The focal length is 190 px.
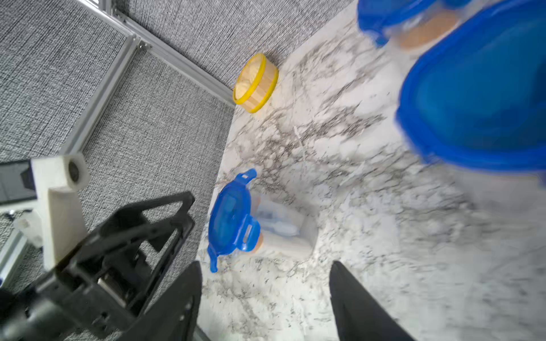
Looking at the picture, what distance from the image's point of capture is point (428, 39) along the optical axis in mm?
159

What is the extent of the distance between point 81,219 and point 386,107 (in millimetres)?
387

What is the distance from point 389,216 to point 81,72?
803 mm

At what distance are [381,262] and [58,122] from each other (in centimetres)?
76.0

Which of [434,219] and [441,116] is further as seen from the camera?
[434,219]

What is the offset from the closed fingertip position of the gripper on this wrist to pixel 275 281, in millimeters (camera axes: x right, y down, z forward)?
(16, 139, 238)

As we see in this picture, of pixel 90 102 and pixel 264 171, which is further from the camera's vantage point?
pixel 90 102

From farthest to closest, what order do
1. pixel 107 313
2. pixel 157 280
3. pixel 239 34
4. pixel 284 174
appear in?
pixel 239 34 → pixel 284 174 → pixel 157 280 → pixel 107 313

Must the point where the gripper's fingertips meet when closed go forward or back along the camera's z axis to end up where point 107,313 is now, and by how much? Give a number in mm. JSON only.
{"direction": "forward", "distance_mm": 46}

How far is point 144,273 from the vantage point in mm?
163

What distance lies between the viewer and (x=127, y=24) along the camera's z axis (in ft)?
2.01

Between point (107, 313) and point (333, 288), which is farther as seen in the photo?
point (107, 313)

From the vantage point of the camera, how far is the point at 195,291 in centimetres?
8.9

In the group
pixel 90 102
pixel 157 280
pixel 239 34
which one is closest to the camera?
pixel 157 280

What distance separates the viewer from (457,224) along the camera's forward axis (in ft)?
0.61

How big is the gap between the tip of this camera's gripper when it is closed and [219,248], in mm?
136

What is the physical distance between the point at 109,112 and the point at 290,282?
2.164 ft

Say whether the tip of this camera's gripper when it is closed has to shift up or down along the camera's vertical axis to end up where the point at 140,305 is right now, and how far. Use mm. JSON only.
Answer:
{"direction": "down", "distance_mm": 54}

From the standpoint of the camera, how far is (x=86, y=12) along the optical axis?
0.57 metres

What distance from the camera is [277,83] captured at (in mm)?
596

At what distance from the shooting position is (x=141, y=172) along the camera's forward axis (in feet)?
1.99

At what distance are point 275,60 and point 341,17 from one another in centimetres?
25.7

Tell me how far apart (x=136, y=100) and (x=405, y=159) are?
73.7 centimetres

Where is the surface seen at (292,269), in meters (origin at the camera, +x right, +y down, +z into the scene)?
(0.044, 0.161, 0.316)

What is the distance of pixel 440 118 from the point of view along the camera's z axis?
0.10 meters

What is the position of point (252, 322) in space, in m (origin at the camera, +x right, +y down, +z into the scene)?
(-0.025, 0.263, 0.341)

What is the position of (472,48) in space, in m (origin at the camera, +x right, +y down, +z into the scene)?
(0.113, -0.060, 0.104)
